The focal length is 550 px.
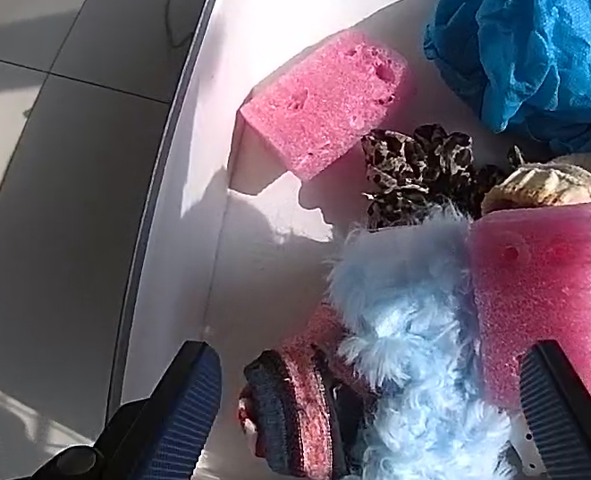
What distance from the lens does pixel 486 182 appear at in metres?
0.23

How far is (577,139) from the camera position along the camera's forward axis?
8.57 inches

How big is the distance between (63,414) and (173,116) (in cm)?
81.5

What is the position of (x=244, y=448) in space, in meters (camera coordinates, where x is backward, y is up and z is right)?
(-0.240, -0.095, -0.025)

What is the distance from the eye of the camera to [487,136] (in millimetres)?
263

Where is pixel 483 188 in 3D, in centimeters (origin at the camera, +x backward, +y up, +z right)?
(-23.2, 2.3, 8.3)

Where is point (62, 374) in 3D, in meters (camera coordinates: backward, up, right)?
(-0.838, -0.224, -0.392)

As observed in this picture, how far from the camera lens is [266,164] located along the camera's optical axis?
0.27 m

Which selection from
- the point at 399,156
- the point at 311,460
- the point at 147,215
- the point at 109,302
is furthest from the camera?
the point at 109,302

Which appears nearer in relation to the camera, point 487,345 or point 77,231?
point 487,345

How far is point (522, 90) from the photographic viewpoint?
0.632 feet

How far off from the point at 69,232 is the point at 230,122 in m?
0.73

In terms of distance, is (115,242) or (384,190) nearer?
(384,190)

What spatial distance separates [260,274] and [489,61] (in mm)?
140

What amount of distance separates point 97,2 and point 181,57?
0.24 metres

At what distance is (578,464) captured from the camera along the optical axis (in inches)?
3.08

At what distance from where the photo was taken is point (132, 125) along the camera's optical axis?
893 mm

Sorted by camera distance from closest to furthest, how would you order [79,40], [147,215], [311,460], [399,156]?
[147,215] → [311,460] → [399,156] → [79,40]

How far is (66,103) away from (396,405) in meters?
0.91

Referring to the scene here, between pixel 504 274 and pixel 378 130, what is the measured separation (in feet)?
0.32

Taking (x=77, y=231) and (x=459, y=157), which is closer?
(x=459, y=157)

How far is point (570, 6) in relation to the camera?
7.08 inches

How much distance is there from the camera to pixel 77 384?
2.733 feet
